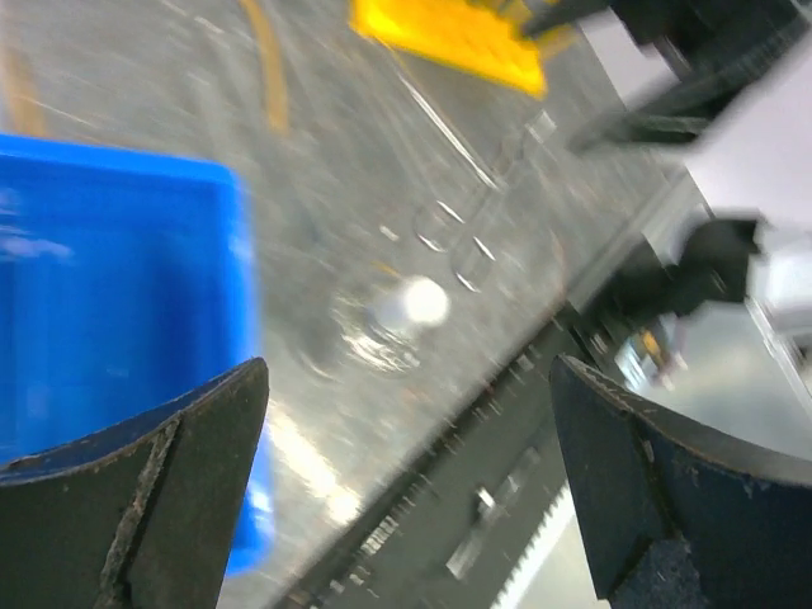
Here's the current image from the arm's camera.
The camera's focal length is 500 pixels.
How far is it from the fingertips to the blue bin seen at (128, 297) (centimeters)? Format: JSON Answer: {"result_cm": 22.0}
